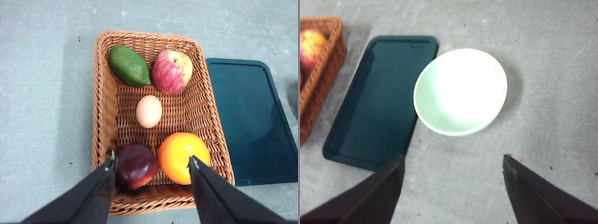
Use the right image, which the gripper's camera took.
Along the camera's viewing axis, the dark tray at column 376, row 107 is 15.3 inches out.
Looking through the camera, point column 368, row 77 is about 16.6 inches away.
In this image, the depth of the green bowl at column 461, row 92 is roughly 14.3 inches.
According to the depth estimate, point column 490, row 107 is 13.2 inches from the camera.
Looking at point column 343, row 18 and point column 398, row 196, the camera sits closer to point column 398, row 196.
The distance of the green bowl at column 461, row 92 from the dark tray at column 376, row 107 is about 6.3 inches.
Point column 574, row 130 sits 11.4 inches from the camera.
